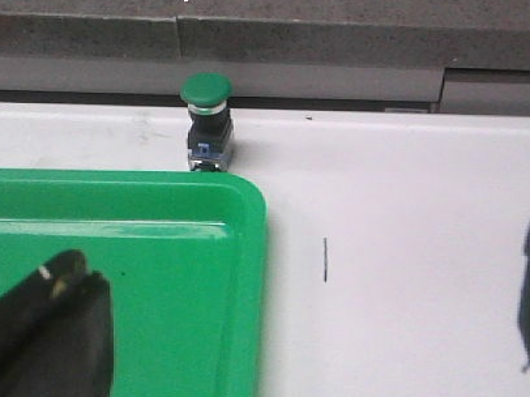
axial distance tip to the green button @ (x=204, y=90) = 35.6 centimeters
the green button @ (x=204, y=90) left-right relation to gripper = left
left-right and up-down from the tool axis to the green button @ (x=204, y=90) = left 7.5 centimeters, down 8.0 centimeters
